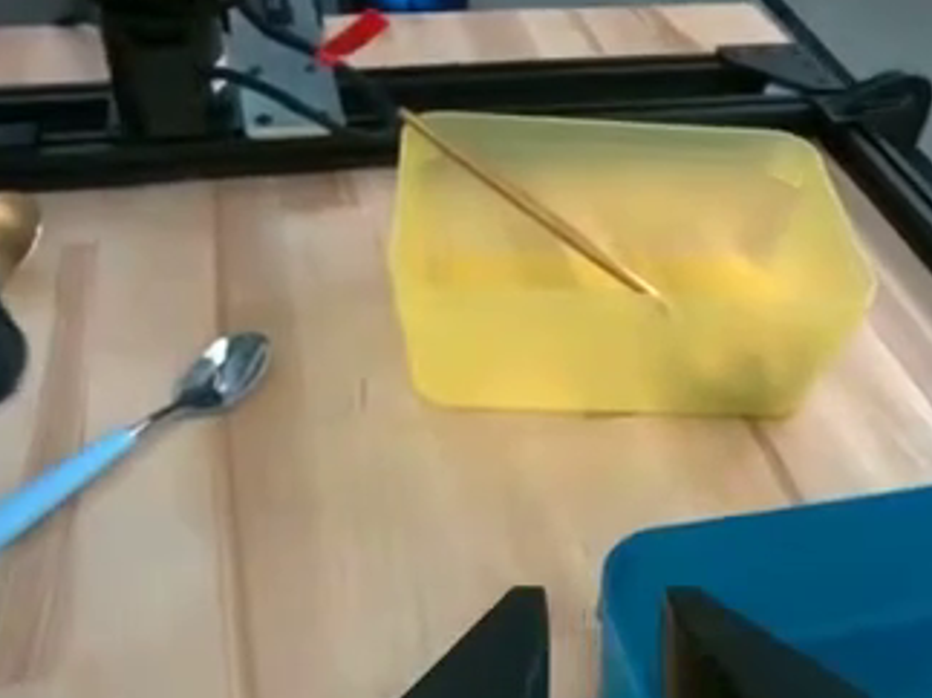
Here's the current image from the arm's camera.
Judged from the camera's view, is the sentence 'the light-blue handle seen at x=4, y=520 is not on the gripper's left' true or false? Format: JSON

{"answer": "false"}

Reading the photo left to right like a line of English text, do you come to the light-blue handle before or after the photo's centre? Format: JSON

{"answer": "before"}

